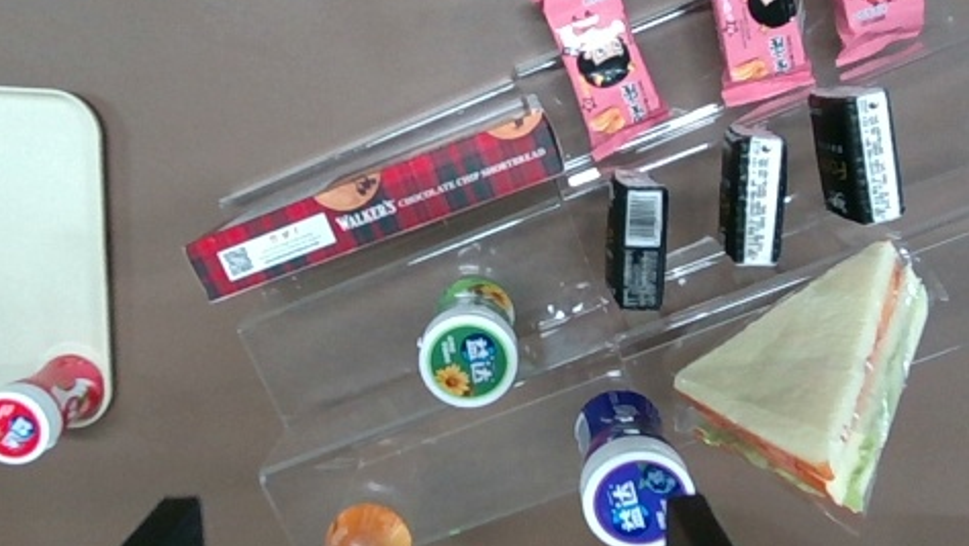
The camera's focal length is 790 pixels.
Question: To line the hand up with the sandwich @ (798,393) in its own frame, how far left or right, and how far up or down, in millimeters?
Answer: The in-plane displacement from the gripper axis to the sandwich @ (798,393) amounts to 156mm to the right and 53mm down.

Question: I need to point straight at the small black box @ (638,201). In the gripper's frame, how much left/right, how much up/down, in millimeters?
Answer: Move the gripper 91mm to the right and 33mm up.

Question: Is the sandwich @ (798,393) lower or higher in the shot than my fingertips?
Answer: The sandwich @ (798,393) is higher in the shot.

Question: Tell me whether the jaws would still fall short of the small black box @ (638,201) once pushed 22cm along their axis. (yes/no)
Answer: Yes

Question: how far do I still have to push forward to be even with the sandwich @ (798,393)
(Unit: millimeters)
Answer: I'd say 219mm.

